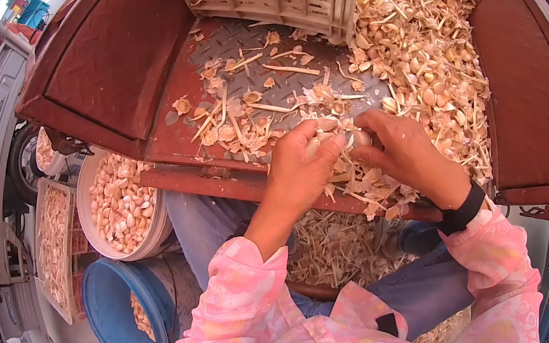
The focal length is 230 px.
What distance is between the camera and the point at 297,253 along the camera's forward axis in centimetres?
63.2

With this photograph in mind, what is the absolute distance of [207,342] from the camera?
0.618 feet

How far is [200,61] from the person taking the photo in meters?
0.363

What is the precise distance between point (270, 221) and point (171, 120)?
251 millimetres

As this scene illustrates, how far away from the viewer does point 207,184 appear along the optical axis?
12.56 inches

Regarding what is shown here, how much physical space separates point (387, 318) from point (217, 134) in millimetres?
397

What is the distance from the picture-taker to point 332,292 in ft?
1.422

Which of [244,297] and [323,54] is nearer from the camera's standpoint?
[244,297]

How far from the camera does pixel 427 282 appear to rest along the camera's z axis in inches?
10.43

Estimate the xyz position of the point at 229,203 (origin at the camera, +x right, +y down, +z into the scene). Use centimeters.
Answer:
(-8.0, 5.5, 39.4)

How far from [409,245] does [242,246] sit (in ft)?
1.613

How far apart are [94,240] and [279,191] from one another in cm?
50.8

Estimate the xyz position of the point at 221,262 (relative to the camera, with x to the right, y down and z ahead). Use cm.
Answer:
(-5.7, 9.4, 22.4)

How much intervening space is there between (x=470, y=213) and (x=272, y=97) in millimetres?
312

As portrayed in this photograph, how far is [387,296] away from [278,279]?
217 mm

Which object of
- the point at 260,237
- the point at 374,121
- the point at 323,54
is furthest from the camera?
the point at 323,54

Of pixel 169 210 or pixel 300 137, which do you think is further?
pixel 169 210

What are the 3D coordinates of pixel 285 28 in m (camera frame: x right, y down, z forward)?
(0.015, -0.266, 0.364)

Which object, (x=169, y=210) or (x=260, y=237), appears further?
(x=169, y=210)

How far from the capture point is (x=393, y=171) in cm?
23.4

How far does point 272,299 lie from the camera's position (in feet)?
0.812

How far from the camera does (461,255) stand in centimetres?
20.5

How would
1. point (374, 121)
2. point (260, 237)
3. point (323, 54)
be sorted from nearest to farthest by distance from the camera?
1. point (260, 237)
2. point (374, 121)
3. point (323, 54)
